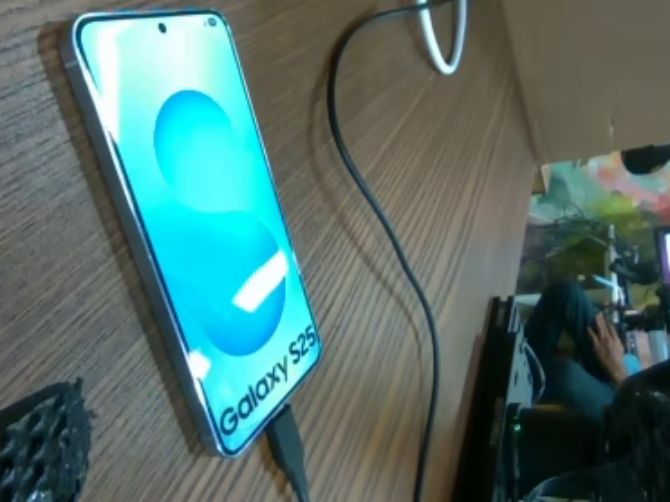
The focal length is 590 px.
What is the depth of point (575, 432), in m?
0.410
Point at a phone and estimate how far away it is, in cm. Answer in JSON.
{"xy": [152, 62], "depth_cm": 18.1}
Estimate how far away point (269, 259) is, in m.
0.222
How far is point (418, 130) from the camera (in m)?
0.416
